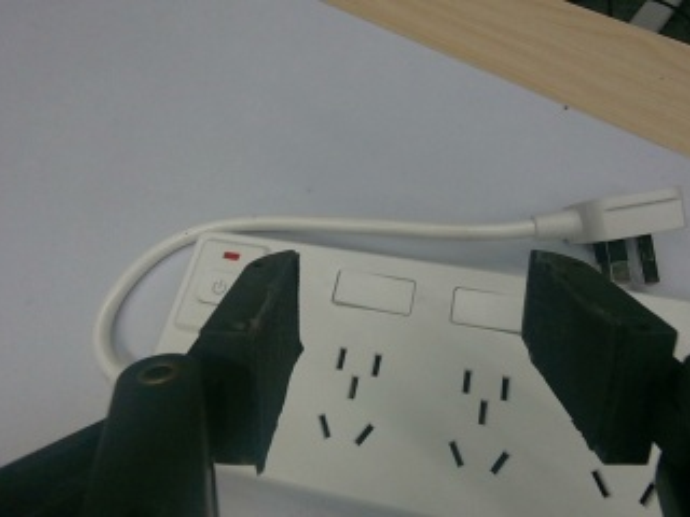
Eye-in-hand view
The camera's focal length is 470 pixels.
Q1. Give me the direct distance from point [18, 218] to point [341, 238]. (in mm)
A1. 168 millimeters.

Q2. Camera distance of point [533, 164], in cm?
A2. 21.7 centimeters.

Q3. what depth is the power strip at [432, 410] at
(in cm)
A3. 15.4 centimeters.

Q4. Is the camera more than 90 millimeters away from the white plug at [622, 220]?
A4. Yes.

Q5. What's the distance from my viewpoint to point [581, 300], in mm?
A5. 79 millimeters.

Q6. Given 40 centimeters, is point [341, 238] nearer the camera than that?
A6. Yes.

